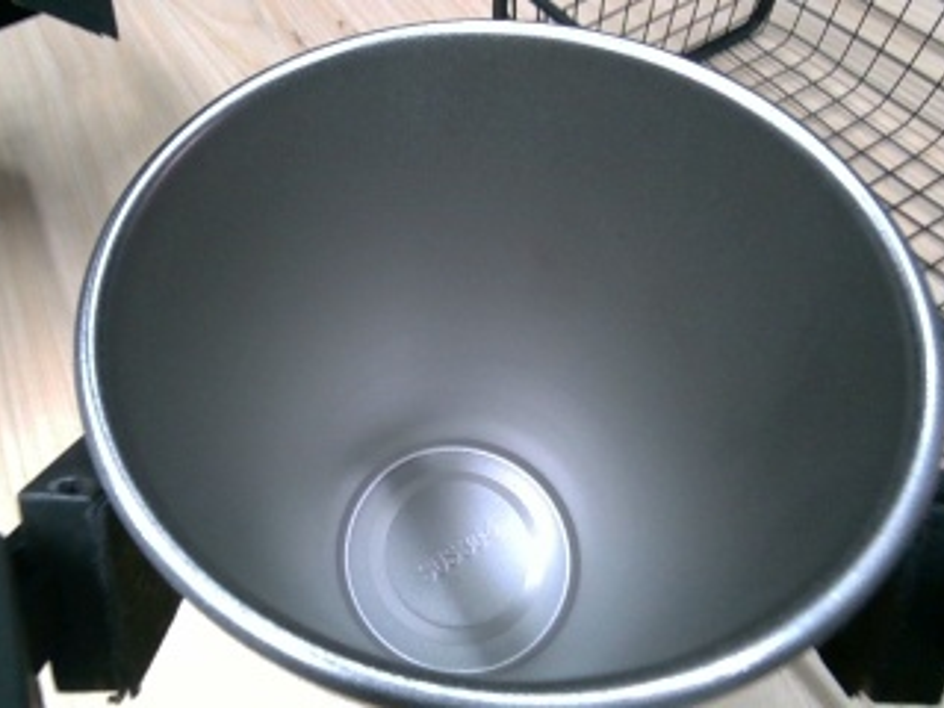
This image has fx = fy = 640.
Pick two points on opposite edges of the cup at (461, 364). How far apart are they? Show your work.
Real span ≈ 6.9 cm
Edge pixels: (78, 364), (942, 364)
Apparent span = 942 - 78 = 864 px
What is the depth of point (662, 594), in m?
0.078
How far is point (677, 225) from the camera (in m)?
0.078
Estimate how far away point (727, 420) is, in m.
0.078
